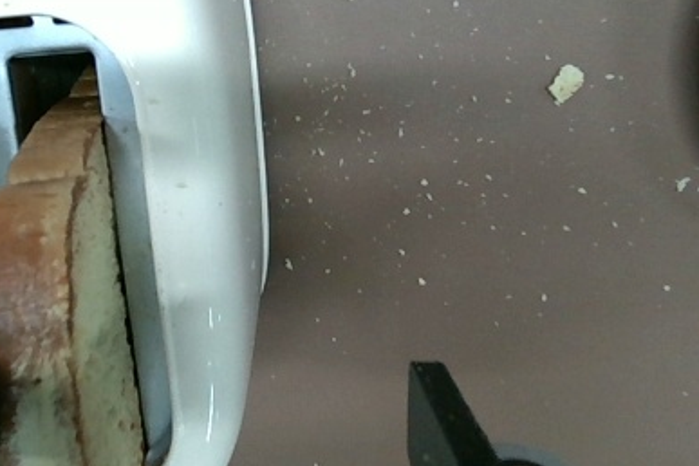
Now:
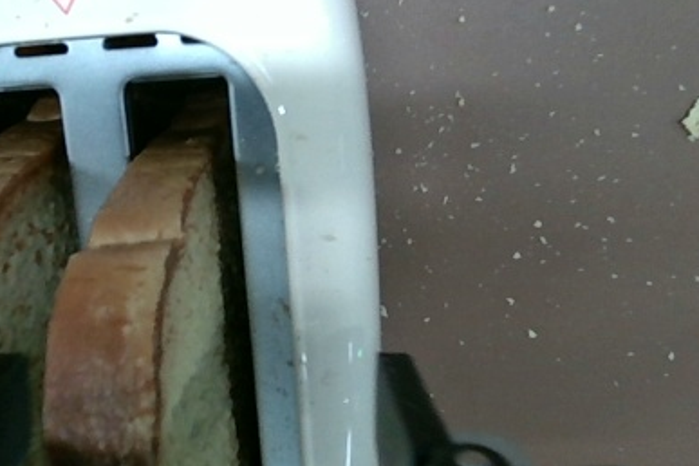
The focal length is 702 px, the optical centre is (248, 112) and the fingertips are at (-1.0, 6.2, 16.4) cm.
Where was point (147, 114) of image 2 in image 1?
[44, 84]
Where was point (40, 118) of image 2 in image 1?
out of view
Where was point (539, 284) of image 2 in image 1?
[426, 237]
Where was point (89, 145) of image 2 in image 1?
out of view
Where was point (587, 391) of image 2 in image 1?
[472, 331]
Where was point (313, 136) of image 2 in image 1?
[165, 102]
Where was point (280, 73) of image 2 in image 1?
[138, 49]
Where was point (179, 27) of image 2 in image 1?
[50, 11]
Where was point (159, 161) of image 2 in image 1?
[62, 119]
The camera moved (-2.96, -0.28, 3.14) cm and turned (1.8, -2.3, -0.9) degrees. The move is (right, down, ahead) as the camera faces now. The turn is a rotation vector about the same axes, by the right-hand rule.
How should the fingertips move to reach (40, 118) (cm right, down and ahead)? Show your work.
Match in image 1: out of view, so can't triangulate
Depth by eye ≈ 18.8 cm
Right of the camera = (x - centre x) × depth / focal length = (40 - 248) × 18.8 / 702 = -5.6 cm
Down from the camera = (y - centre y) × depth / focal length = (118 - 112) × 18.8 / 702 = 0.2 cm
From the fingertips = (right, down, depth) - fingertips = (-5.6, 0.2, 18.8) - (-1.0, 6.2, 16.4) = (-4.6, -6.0, 2.4) cm
If I closed now, would that point be between the fingertips? no
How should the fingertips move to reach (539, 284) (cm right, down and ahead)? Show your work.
Match in image 1: (426, 237)
Lens distortion: small
Corrected for the turn = (426, 237) rotated by (-1.8, 2.3, 0.9) degrees = (455, 264)
Parallax in x = 455 - 539 = -84 px
Pixels from centre = 455 - 248 = 207 px
Depth = (focal length × move right - pixels from centre × move ahead) / parallax = (702 × (-2.96) - 207 × 3.14) / (-84) = (-2077.92 - 649.98) / (-84) = -2727.9 / (-84) = 32.5 cm
Right of the camera = (x - centre x) × depth / focal length = (539 - 248) × 32.5 / 702 = 13.5 cm
Down from the camera = (y - centre y) × depth / focal length = (284 - 112) × 32.5 / 702 = 8.0 cm
From the fingertips = (right, down, depth) - fingertips = (13.5, 8.0, 32.5) - (-1.0, 6.2, 16.4) = (14.5, 1.8, 16.1) cm
If I closed now, would that point be between the fingertips? no
